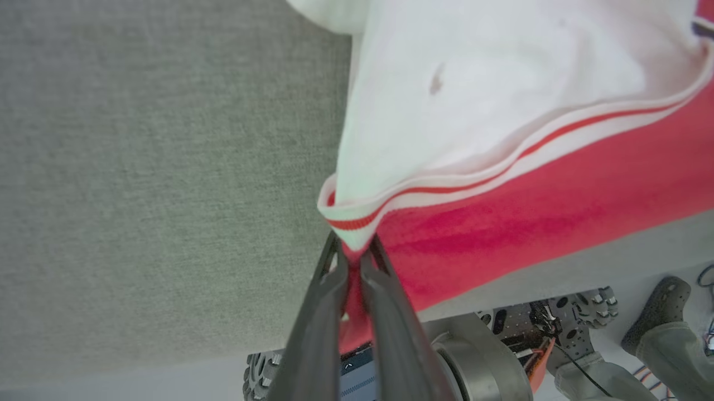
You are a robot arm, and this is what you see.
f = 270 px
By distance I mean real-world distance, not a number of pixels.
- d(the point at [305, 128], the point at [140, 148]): 7.0 cm
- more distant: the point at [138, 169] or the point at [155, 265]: the point at [155, 265]
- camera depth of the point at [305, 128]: 11.5 cm
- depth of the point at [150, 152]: 11.5 cm
